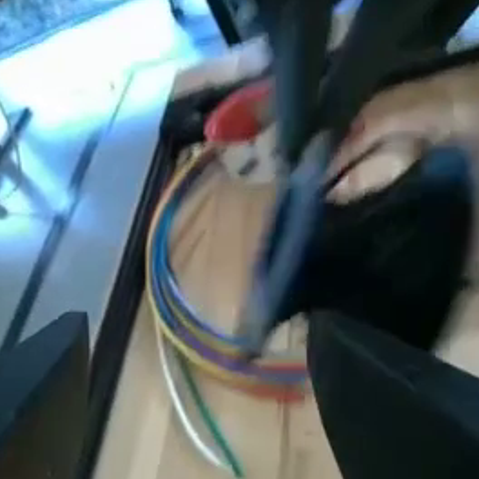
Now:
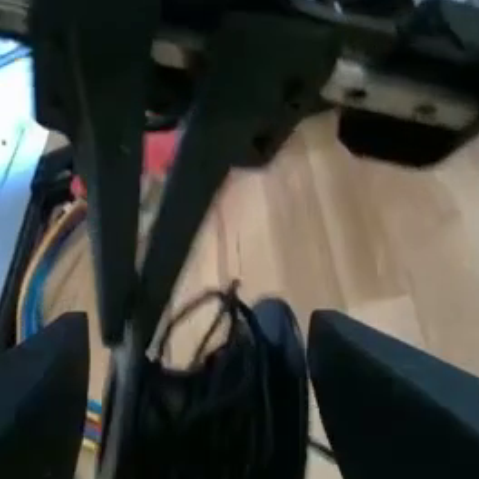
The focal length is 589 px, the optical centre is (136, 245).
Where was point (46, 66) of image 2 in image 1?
moved
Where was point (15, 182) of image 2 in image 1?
[124, 127]
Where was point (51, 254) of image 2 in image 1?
[180, 194]
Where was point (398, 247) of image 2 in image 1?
out of view
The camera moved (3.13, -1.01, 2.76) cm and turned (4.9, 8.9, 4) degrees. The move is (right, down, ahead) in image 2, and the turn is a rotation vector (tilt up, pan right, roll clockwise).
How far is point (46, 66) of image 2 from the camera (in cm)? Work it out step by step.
Match in image 1: it moved, so can't triangulate
Estimated depth ≈ 15.1 cm
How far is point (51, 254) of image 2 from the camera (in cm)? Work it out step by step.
Match in image 1: (180, 194)
Lens distortion: small
With the camera's turn undone = (180, 194) rotated by (-4.9, -8.9, -4) degrees = (86, 245)
Disparity in x = 86 − 51 = 35 px
Pixels from centre = 86 − 136 = -50 px
Depth = (focal length × move right − pixels from centre × move ahead) ÷ disparity = (589 × 3.13 − (-50) × 2.76) ÷ 35 = (1843.57 − (-138)) ÷ 35 = 1981.57 ÷ 35 = 56.6 cm
